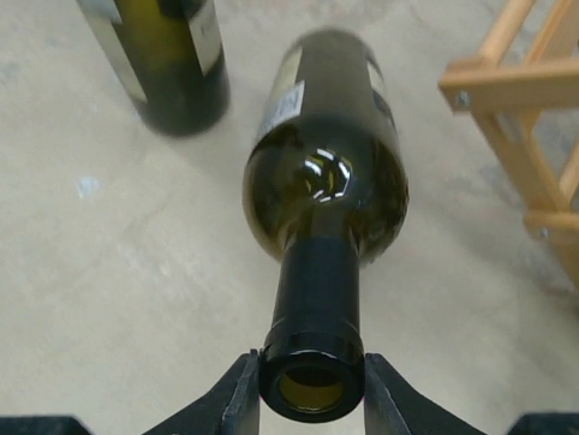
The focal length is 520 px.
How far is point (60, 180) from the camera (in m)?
0.380
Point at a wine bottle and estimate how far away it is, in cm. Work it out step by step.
Pixel: (326, 168)
Edges: (249, 225), (401, 225)
Size in pixels = 401 - 249 = 152 px
Actual size ≈ 5.8 cm
Depth = focal length × actual size / size in pixels = 520 × 5.8 / 152 = 19.8 cm
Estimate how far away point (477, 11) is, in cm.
44.5
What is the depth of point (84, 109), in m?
0.398
